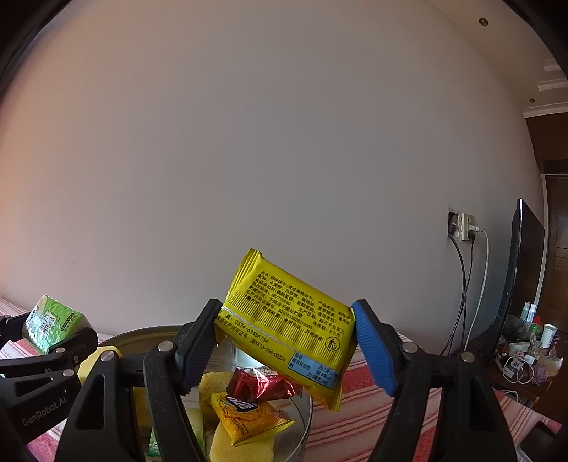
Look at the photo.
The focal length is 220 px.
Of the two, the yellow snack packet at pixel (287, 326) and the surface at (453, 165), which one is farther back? The surface at (453, 165).
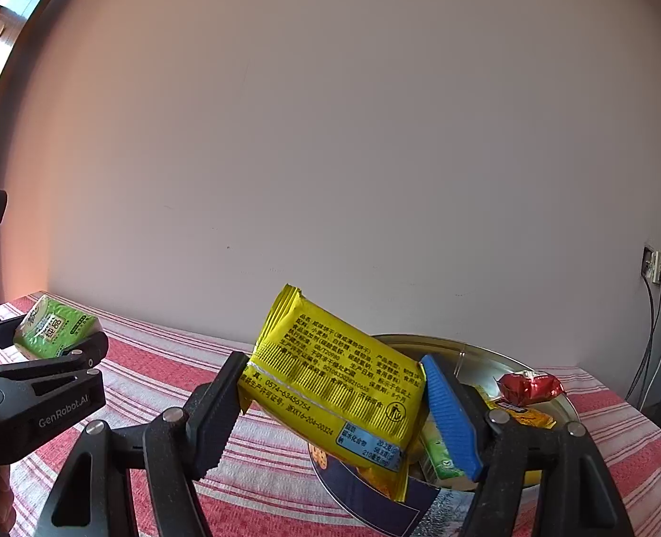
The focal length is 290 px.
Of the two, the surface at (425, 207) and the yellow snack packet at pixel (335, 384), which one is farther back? The surface at (425, 207).
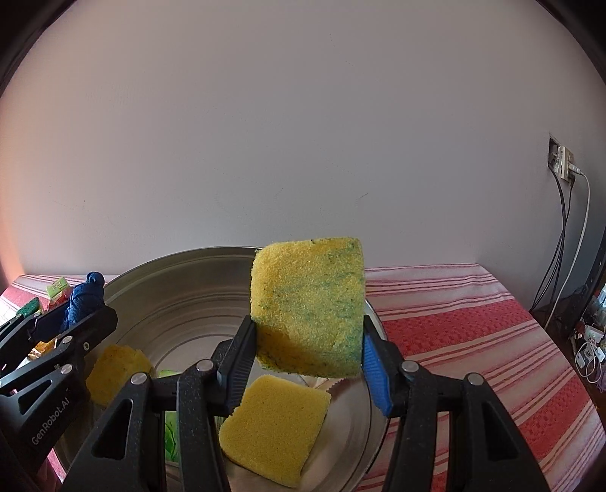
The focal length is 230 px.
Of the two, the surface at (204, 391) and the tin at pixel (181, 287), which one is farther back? The tin at pixel (181, 287).
